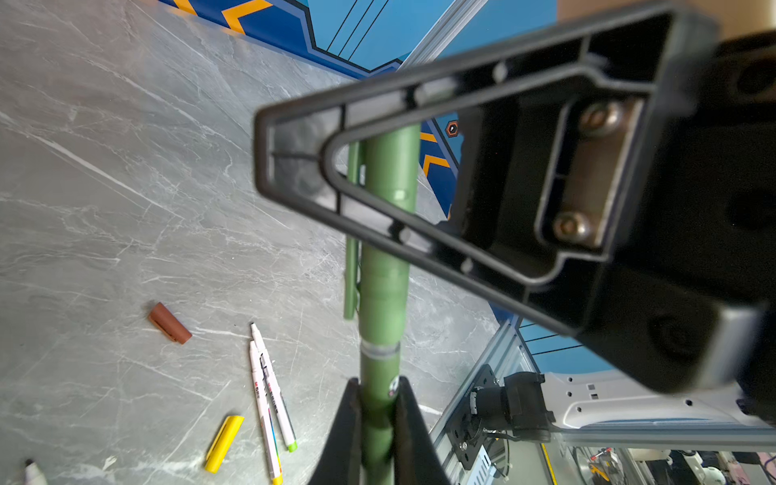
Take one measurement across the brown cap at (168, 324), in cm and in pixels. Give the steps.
Real size ≈ 4.0 cm
Edge pixels: (153, 309), (185, 341)
Size in the image = √((185 - 153)² + (341 - 309)²) = 45 px
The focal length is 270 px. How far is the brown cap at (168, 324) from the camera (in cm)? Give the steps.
Depth = focal length × real size / size in the image = 270 × 4.0 / 45 = 24.0 cm
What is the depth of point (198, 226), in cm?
31.3
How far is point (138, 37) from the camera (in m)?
0.36
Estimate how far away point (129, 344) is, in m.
0.24
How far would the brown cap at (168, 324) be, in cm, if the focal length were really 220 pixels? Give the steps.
Depth = focal length × real size / size in the image = 220 × 4.0 / 45 = 19.6 cm
